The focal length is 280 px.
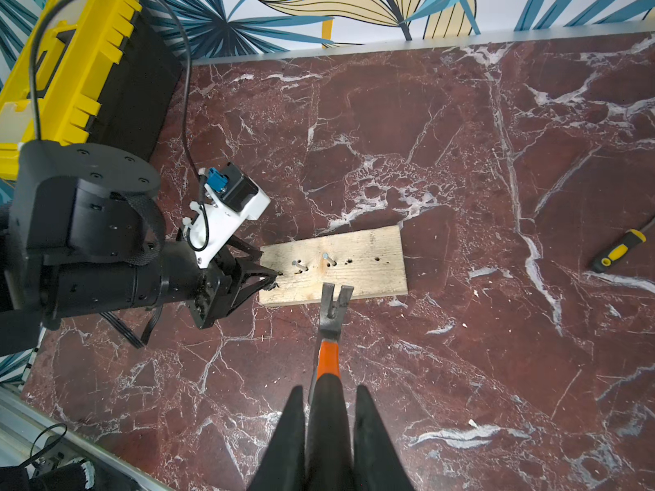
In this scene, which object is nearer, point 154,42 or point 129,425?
point 129,425

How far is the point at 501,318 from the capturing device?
0.337m

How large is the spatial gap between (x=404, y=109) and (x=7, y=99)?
0.656 meters

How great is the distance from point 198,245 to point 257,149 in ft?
0.927

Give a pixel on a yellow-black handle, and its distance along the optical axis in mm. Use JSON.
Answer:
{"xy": [638, 235], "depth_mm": 309}

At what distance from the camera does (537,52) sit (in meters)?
0.404

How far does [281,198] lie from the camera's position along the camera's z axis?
46.8 centimetres

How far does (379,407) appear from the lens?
350 millimetres

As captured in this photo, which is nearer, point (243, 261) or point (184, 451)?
point (243, 261)

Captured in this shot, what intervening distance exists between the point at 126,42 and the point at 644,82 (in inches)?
31.33

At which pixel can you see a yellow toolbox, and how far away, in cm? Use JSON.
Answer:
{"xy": [64, 77], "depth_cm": 42.9}

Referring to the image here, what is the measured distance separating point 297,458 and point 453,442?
34.7 centimetres

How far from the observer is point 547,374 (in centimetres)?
31.1

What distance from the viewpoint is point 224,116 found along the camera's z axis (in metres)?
0.555

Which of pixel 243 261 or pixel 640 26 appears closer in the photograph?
pixel 243 261

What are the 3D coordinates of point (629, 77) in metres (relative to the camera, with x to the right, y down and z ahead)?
(0.399, -0.206, 0.360)

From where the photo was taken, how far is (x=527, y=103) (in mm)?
390

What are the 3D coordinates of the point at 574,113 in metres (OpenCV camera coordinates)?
(0.334, -0.166, 0.369)

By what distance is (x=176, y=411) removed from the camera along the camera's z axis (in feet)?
1.401
